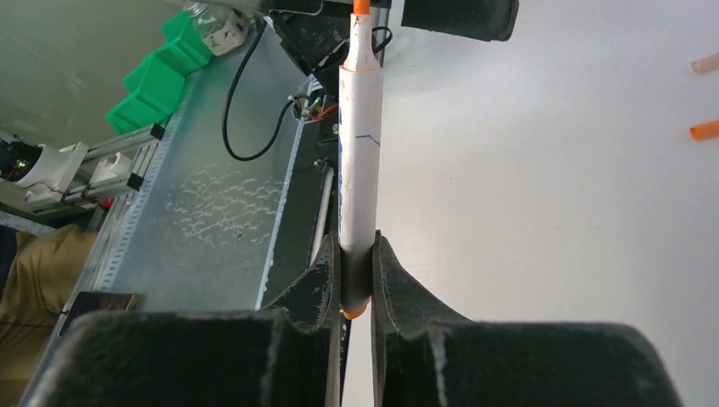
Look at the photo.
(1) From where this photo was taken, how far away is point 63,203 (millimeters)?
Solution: 810
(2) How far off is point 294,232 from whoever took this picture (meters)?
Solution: 0.462
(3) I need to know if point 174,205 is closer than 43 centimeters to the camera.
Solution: no
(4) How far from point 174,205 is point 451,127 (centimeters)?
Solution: 47.7
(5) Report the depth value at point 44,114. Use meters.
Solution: 1.679
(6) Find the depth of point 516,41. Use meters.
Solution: 0.443
